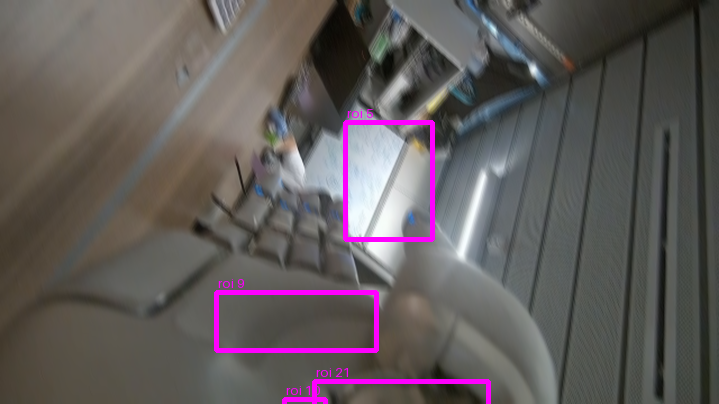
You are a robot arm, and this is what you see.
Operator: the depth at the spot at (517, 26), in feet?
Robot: 5.9 feet.
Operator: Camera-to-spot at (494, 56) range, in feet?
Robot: 6.3 feet.
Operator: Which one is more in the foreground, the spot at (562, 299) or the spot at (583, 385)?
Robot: The spot at (583, 385).
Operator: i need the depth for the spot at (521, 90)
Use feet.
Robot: 6.7 feet.
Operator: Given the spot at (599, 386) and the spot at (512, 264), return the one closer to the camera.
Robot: The spot at (599, 386).
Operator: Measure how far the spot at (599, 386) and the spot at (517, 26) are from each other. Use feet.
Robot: 6.8 feet.
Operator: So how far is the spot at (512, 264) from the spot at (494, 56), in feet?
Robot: 4.7 feet.
